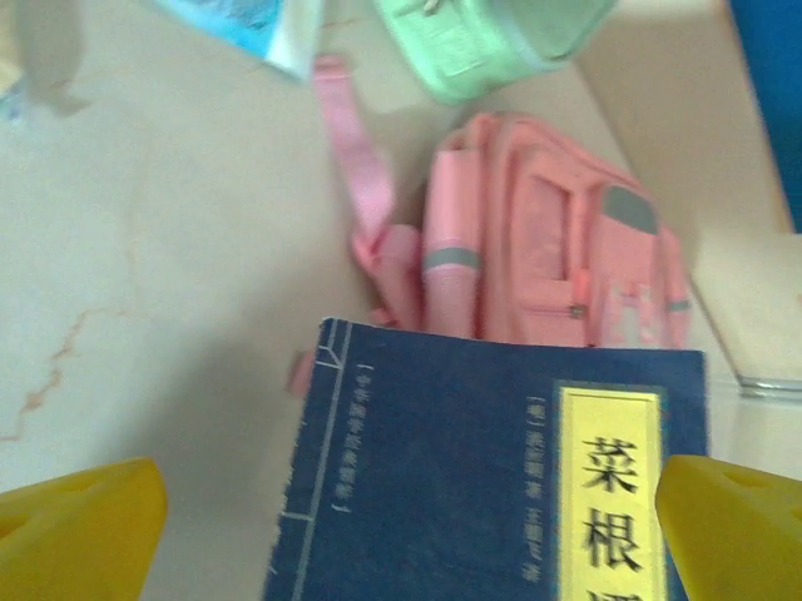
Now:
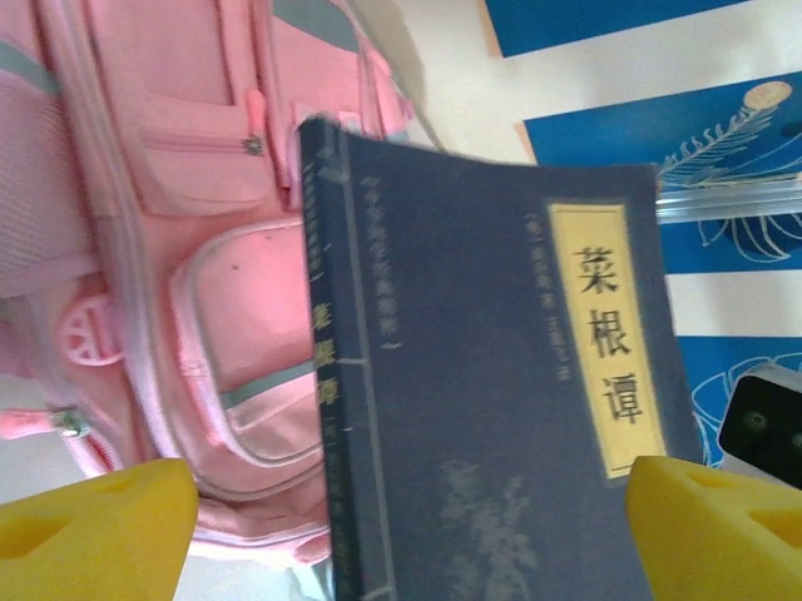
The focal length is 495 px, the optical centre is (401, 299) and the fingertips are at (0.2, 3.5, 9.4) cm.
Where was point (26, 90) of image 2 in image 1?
[468, 274]
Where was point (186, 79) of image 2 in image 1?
[543, 263]
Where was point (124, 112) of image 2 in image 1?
[514, 290]
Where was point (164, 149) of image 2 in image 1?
[530, 314]
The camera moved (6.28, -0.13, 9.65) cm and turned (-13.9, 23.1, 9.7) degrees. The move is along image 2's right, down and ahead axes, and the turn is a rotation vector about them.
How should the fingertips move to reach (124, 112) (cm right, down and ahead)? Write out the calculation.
Same point in image 1: (514, 290)
Lens distortion: small
Corrected for the turn = (514, 290) rotated by (13.9, -23.1, -9.7) degrees = (298, 164)
Disparity in x = 298 − 124 = 174 px
Pixels from centre = 298 − 401 = -103 px
Depth = (focal length × move right − pixels from centre × move ahead) / disparity = (495 × 6.28 − (-103) × 9.65) / 174 = (3108.6 − (-993.95)) / 174 = 4102.55 / 174 = 23.6 cm
Right of the camera ≈ -13.4 cm
Down from the camera ≈ -9.1 cm
From the fingertips = (right, down, depth) − fingertips = (-13.4, -9.1, 23.6) − (0.2, 3.5, 9.4) = (-13.6, -12.6, 14.2) cm
Is that point where the fingertips would close? no
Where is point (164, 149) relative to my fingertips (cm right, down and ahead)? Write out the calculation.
Same point in image 1: (530, 314)
Lens distortion: small
Corrected for the turn = (530, 314) rotated by (13.9, -23.1, -9.7) degrees = (318, 187)
Disparity in x = 318 − 164 = 154 px
Pixels from centre = 318 − 401 = -83 px
Depth = (focal length × move right − pixels from centre × move ahead) / disparity = (495 × 6.28 − (-83) × 9.65) / 154 = (3108.6 − (-800.95)) / 154 = 3909.55 / 154 = 25.4 cm
Right of the camera ≈ -12.3 cm
Down from the camera ≈ -7.8 cm
From the fingertips = (right, down, depth) − fingertips = (-12.3, -7.8, 25.4) − (0.2, 3.5, 9.4) = (-12.5, -11.3, 16.0) cm
Is that point where the fingertips would close? no
